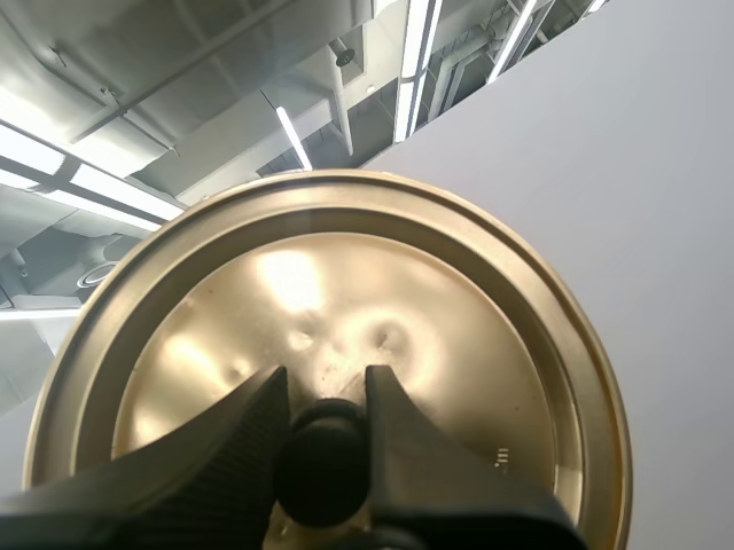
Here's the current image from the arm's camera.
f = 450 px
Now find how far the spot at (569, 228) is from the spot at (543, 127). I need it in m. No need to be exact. 0.05
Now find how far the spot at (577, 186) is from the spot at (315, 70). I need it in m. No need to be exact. 0.19
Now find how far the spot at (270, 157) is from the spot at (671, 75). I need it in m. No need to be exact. 0.25
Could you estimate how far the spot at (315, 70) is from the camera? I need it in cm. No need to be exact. 29
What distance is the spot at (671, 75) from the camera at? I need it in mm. 204
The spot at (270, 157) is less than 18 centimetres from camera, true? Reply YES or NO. NO.
